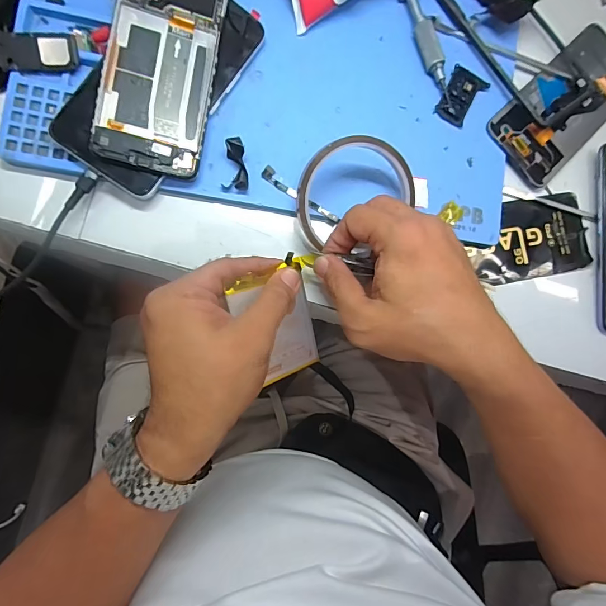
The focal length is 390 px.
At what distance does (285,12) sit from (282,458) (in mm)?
382

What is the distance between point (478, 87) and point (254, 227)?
22.4 cm

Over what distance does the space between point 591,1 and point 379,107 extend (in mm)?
245

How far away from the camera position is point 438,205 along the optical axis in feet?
1.051

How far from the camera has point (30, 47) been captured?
298 millimetres

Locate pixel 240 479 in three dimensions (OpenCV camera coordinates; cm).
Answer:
(-5.3, 15.4, 34.0)

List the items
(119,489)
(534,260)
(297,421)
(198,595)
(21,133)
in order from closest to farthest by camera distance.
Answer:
(119,489), (198,595), (21,133), (534,260), (297,421)

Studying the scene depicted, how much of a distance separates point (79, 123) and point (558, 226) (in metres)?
0.384

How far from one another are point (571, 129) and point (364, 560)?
1.298 feet

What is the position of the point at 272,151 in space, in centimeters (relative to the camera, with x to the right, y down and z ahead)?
(-2.3, -11.7, 31.5)

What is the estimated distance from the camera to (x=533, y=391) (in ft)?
0.764

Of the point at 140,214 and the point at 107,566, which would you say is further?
the point at 140,214

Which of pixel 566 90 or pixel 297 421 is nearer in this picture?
pixel 566 90

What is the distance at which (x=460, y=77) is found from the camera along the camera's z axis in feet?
1.084

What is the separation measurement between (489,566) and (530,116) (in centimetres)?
61.3

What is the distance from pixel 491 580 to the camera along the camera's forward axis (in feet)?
1.816

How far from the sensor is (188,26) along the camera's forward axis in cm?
30.2

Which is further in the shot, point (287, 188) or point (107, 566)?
point (287, 188)

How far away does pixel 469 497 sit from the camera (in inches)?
17.34

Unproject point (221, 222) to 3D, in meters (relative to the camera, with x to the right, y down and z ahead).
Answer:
(-0.062, -0.061, 0.314)

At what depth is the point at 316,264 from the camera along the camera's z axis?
11.34 inches

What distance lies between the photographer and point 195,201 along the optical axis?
315 mm

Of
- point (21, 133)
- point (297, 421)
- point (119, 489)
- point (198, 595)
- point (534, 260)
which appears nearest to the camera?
point (119, 489)
